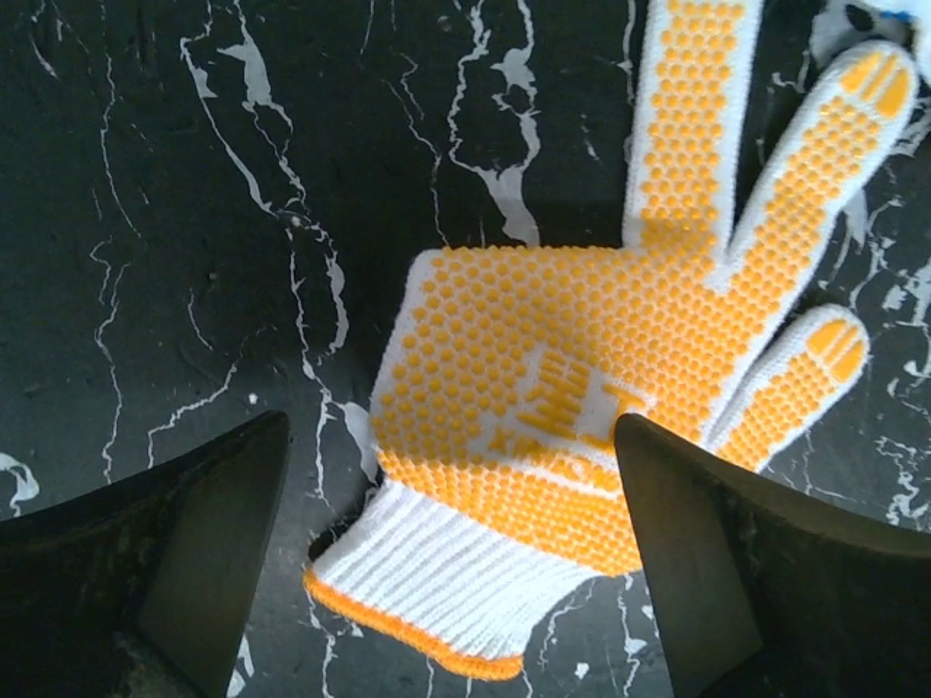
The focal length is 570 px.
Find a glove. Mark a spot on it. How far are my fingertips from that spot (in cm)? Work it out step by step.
Where the fingertips would meet: at (451, 425), depth ≈ 14.9 cm
Glove: at (518, 355), depth ≈ 13.9 cm
Ahead = object depth - fingertip depth = 13.9 - 14.9 = -1.0 cm
Right of the fingertips ≈ 1.6 cm
Down from the fingertips ≈ -1.8 cm
Distance = √(ahead² + right² + down²) = √((-1.0)² + 1.6² + (-1.8)²) = 2.6 cm
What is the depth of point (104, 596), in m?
0.071
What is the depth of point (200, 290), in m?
0.152
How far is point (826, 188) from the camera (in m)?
0.157
